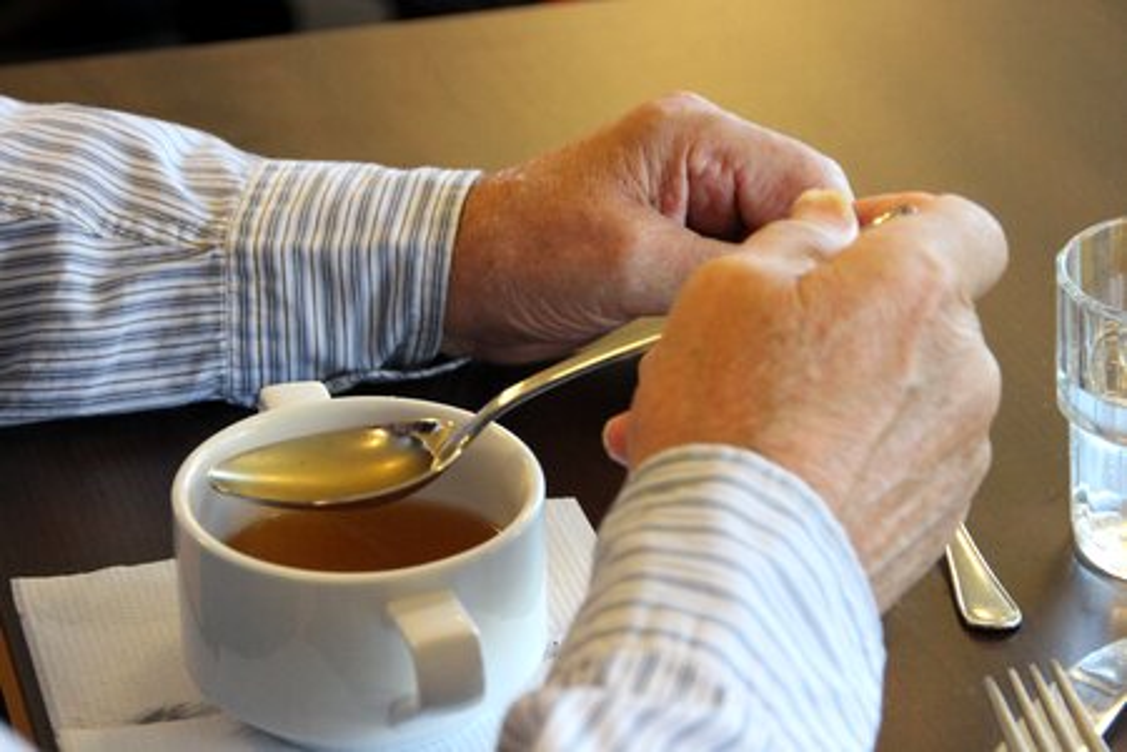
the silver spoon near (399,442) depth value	0.91 m.
